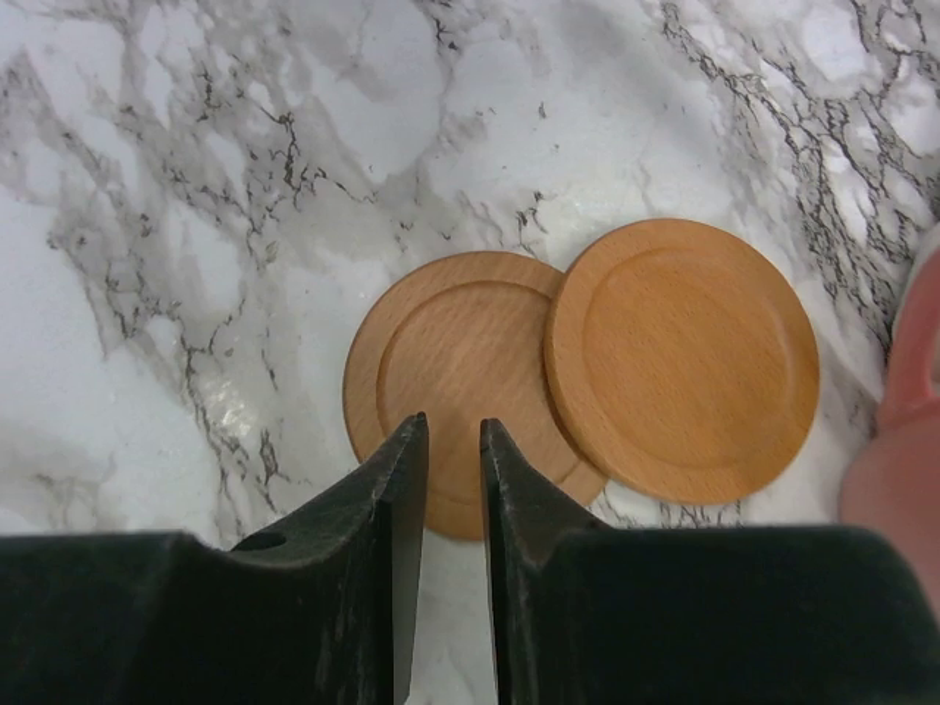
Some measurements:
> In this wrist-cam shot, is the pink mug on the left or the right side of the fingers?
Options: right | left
right
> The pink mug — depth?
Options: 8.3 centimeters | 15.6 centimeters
15.6 centimeters
